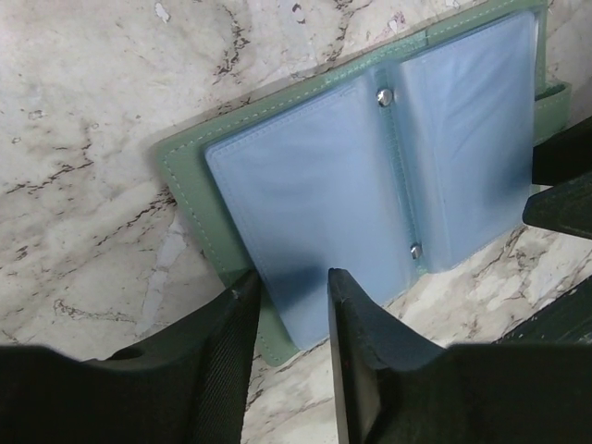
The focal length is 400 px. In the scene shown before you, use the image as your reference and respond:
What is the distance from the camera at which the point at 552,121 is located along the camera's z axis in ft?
0.589

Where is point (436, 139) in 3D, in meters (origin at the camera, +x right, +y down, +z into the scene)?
(0.053, -0.031, 0.149)

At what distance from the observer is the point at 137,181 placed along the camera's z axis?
126 mm

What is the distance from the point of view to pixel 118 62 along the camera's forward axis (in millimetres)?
112

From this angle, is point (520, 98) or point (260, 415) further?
point (260, 415)

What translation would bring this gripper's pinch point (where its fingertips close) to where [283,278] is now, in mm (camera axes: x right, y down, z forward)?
(-4, 1, 2)

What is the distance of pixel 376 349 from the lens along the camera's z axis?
73mm

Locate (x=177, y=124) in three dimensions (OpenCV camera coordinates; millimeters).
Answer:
(-36, -30, 124)

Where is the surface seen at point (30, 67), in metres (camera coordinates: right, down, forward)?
(-0.068, -0.039, 0.105)

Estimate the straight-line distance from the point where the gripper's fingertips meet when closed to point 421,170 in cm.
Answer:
6.4

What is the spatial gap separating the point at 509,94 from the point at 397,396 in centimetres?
14.9

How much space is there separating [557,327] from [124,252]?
0.913 feet

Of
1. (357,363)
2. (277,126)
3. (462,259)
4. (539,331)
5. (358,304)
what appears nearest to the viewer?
(357,363)

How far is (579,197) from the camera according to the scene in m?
0.144

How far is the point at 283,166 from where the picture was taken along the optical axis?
135mm

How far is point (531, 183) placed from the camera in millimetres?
184

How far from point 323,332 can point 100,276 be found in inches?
3.47

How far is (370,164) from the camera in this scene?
14.8cm

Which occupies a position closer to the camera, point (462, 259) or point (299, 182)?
point (299, 182)

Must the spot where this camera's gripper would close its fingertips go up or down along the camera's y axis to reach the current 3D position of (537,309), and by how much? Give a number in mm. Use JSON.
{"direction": "down", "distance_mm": 35}

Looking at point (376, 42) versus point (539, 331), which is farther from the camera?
point (539, 331)

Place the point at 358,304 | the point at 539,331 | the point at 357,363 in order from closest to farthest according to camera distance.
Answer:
1. the point at 357,363
2. the point at 358,304
3. the point at 539,331

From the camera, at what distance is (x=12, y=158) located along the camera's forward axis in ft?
0.364

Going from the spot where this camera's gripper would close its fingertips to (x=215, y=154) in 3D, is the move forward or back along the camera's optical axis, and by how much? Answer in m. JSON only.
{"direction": "back", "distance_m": 0.023}

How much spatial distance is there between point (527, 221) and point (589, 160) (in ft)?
0.146

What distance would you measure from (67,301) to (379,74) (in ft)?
0.422

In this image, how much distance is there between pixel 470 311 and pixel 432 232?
0.078m
